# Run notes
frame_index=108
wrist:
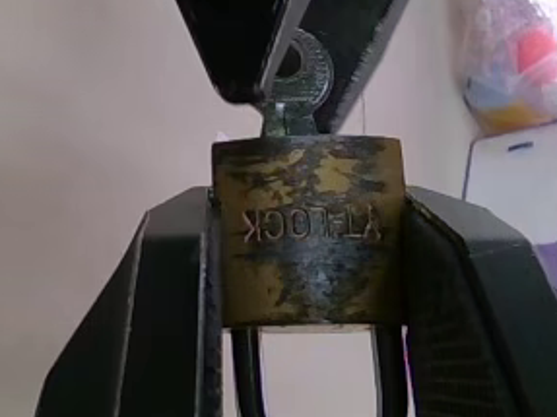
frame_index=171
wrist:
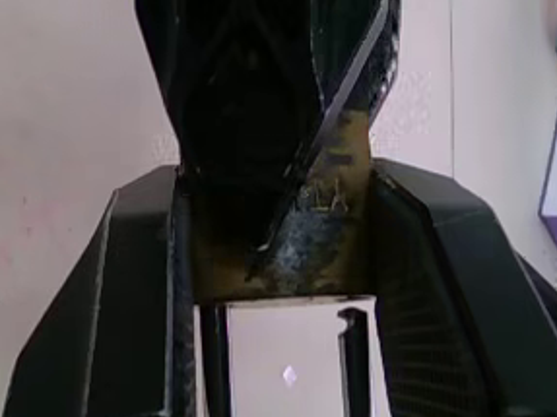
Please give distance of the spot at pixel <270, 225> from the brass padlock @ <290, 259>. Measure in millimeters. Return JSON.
{"answer_mm": 5}
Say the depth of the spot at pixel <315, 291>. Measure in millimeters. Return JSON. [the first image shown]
{"answer_mm": 93}
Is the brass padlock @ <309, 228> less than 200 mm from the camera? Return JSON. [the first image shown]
{"answer": true}
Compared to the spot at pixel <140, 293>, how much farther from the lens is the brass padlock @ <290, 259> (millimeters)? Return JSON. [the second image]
{"answer_mm": 21}
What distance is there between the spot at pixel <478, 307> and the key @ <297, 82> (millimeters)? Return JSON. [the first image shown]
{"answer_mm": 45}
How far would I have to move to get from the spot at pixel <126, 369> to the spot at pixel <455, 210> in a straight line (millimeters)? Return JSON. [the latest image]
{"answer_mm": 37}
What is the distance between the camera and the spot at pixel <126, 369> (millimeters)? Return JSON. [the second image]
{"answer_mm": 63}
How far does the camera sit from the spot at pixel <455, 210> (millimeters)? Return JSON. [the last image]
{"answer_mm": 80}
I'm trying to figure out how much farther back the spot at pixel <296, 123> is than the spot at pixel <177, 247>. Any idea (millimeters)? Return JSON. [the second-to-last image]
{"answer_mm": 23}
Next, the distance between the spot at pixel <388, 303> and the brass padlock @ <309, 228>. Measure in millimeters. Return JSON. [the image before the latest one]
{"answer_mm": 13}
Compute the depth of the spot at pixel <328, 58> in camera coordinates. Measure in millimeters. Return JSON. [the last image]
{"answer_mm": 81}
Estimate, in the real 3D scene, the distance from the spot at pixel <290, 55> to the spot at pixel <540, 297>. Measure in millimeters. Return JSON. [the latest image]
{"answer_mm": 33}
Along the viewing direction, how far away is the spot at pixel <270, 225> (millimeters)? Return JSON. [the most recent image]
{"answer_mm": 87}
